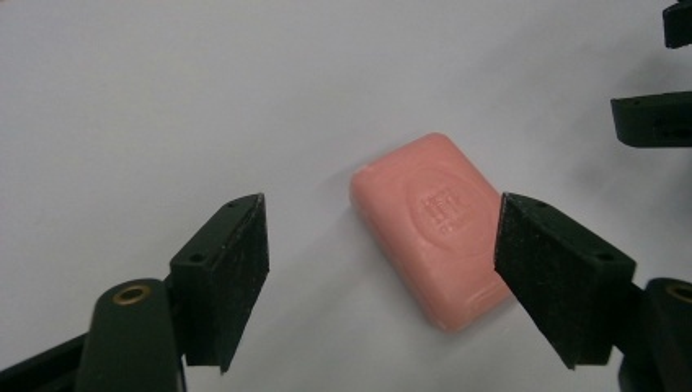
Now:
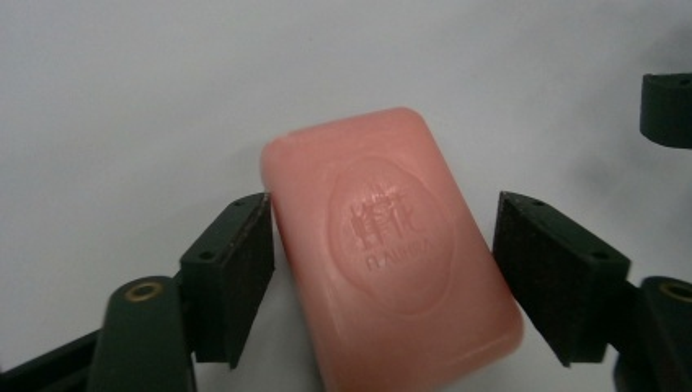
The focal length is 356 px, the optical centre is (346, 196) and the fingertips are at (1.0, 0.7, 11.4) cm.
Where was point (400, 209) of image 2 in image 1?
[452, 196]
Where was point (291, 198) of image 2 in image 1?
[381, 204]
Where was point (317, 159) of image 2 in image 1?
[393, 174]
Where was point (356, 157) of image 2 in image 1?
[418, 169]
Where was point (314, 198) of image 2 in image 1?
[397, 197]
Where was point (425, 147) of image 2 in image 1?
[460, 157]
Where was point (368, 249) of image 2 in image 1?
[440, 222]
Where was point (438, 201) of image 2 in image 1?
[474, 187]
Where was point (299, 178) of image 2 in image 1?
[385, 187]
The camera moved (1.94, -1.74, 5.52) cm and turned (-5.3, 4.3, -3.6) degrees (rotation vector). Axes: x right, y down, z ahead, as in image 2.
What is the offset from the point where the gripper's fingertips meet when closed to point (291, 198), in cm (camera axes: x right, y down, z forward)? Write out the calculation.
Match in image 1: (381, 204)
Lens distortion: small
Corrected for the turn = (381, 204) rotated by (5.3, -4.3, 3.6) degrees = (355, 172)
Shift in x = 355 - 291 = 64 px
Pixels from centre = 355 - 346 = 9 px
Depth = (focal length * move right - pixels from centre * move ahead) / shift = (356 * 1.94 - 9 * 5.52) / 64 = (690.64 - 49.68) / 64 = 640.96 / 64 = 10.0 cm
Right of the camera = (x - centre x) * depth / focal length = (291 - 346) * 10.0 / 356 = -1.5 cm
Down from the camera = (y - centre y) * depth / focal length = (198 - 196) * 10.0 / 356 = 0.1 cm
From the fingertips = (right, down, depth) - fingertips = (-1.5, 0.1, 10.0) - (1.0, 0.7, 11.4) = (-2.5, -0.6, -1.4) cm
Is that point where the fingertips would close? maybe
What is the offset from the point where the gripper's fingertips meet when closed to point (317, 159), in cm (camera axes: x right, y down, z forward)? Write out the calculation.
Match in image 1: (393, 174)
Lens distortion: small
Corrected for the turn = (393, 174) rotated by (5.3, -4.3, 3.6) degrees = (369, 143)
Shift in x = 369 - 317 = 52 px
Pixels from centre = 369 - 346 = 23 px
Depth = (focal length * move right - pixels from centre * move ahead) / shift = (356 * 1.94 - 23 * 5.52) / 52 = (690.64 - 126.96) / 52 = 563.68 / 52 = 10.8 cm
Right of the camera = (x - centre x) * depth / focal length = (317 - 346) * 10.8 / 356 = -0.9 cm
Down from the camera = (y - centre y) * depth / focal length = (159 - 196) * 10.8 / 356 = -1.1 cm
From the fingertips = (right, down, depth) - fingertips = (-0.9, -1.1, 10.8) - (1.0, 0.7, 11.4) = (-1.9, -1.8, -0.6) cm
Is that point where the fingertips would close? no
